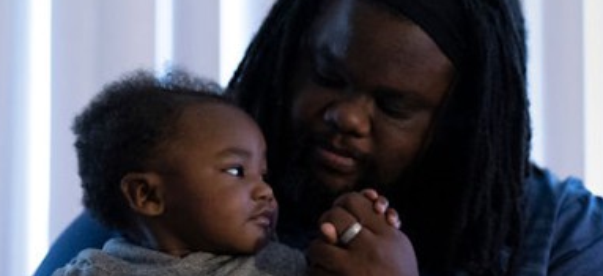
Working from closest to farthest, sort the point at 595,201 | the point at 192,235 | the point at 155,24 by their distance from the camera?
the point at 192,235, the point at 595,201, the point at 155,24

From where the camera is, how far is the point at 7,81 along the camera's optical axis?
289 cm

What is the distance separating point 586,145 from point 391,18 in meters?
1.13

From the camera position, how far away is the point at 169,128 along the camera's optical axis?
179 cm

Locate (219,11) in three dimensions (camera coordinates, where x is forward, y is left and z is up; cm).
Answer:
(290, 14, 22)

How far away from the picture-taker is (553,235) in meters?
2.04

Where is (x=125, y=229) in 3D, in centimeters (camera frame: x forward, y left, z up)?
(187, 20, -10)

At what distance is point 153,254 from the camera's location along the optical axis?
70.6 inches

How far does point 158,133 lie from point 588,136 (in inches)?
55.0

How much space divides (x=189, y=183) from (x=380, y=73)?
0.30m

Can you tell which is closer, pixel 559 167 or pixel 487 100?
pixel 487 100

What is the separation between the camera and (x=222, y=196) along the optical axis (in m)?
1.77

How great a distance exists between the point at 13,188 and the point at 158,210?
115cm

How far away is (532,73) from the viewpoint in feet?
9.85

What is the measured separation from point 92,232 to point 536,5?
122 cm

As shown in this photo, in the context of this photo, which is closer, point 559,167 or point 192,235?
point 192,235

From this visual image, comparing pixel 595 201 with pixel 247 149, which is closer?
pixel 247 149

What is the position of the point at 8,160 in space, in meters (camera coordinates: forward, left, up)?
(2.89, 0.52, -0.04)

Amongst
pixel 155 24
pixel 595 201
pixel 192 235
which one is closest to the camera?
pixel 192 235

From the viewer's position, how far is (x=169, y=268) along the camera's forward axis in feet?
5.77

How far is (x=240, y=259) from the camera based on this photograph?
1785 mm

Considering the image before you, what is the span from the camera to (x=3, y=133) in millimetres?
2889

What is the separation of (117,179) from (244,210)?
0.16 metres
